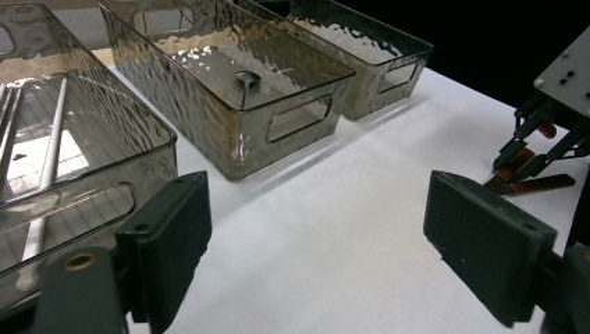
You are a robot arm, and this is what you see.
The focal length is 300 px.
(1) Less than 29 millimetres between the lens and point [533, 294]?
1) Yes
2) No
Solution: 2
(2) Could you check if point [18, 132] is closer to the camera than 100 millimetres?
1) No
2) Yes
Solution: 1
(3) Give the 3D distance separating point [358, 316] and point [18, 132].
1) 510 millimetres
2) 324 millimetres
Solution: 2
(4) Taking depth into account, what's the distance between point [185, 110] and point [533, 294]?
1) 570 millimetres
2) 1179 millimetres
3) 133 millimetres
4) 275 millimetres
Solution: 4
